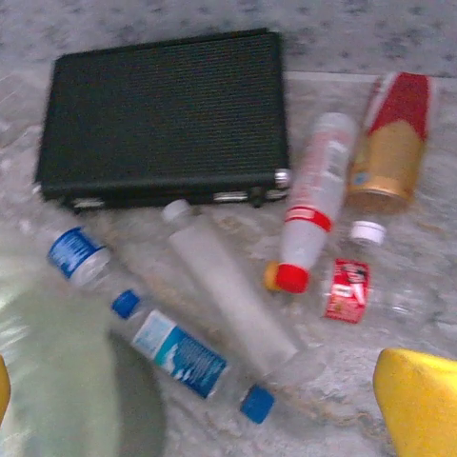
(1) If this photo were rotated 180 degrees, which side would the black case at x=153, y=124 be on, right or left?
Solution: right
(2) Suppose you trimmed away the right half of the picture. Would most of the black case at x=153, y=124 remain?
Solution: yes
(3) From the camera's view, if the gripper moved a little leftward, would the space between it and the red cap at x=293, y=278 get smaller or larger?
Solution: larger
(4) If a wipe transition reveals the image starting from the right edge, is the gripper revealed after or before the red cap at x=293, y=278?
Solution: after
